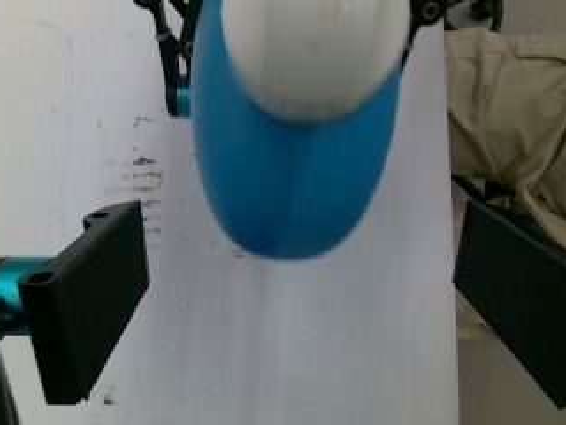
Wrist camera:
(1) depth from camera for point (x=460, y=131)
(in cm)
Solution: 45.6 cm.
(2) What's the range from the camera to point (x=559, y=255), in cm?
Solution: It's roughly 7.5 cm from the lens.
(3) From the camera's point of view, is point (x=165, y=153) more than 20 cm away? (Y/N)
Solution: Y.
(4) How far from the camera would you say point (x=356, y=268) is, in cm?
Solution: Point (x=356, y=268) sits about 29.4 cm away.
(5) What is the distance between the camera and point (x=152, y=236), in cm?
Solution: Maybe 29.1 cm.
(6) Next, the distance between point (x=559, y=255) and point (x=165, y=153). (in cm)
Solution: ~27.2 cm
